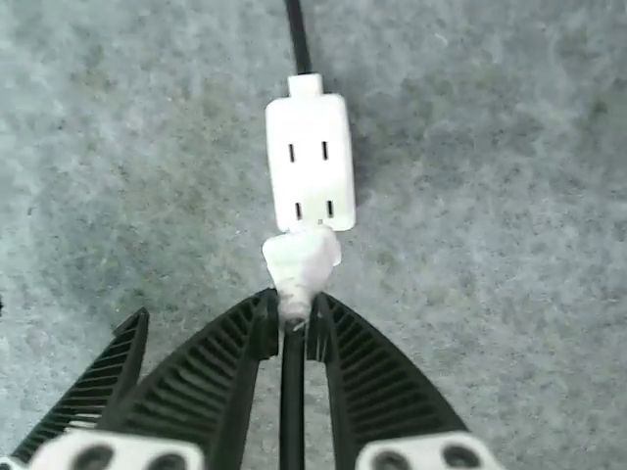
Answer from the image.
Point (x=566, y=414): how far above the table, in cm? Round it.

0

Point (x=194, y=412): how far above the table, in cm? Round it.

11

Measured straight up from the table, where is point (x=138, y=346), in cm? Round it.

4

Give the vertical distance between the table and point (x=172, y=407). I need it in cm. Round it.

11

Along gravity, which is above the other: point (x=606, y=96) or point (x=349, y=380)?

point (x=349, y=380)

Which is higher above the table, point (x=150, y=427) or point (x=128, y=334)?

point (x=150, y=427)

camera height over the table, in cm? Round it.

18

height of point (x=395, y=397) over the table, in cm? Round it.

10

